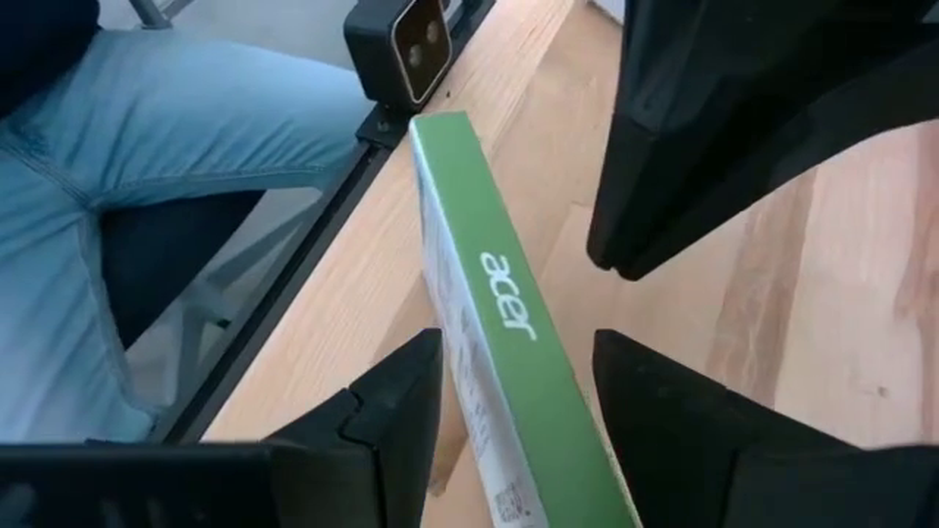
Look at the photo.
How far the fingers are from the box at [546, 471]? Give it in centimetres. 3
